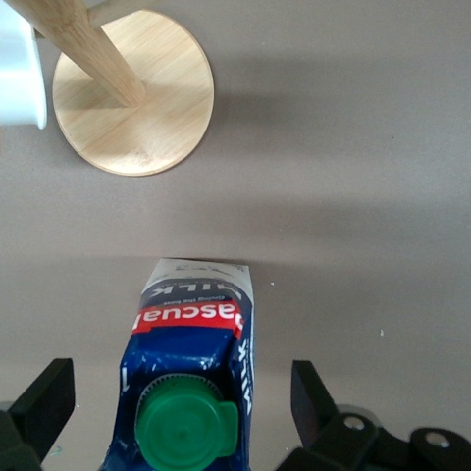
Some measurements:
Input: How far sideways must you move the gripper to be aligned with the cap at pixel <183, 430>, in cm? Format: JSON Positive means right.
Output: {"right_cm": 0.3}
